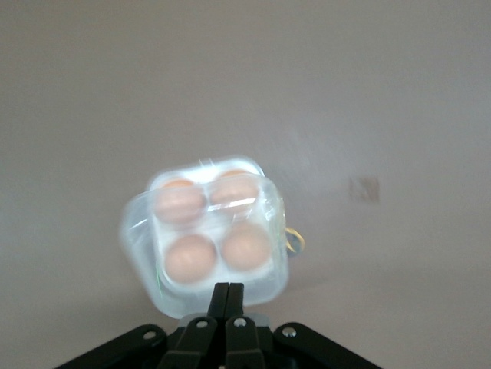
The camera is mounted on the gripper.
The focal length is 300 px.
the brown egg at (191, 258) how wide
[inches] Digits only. 1.6
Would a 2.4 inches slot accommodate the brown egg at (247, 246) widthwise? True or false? True
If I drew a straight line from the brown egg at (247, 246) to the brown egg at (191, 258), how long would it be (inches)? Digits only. 1.7
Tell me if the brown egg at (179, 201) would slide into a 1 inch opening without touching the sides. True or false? False
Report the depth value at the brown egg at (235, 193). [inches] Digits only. 9.4
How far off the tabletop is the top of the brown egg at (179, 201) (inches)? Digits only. 1.8
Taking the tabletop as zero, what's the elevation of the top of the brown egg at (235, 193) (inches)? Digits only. 1.7
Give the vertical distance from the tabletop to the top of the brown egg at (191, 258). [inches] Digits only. 1.7
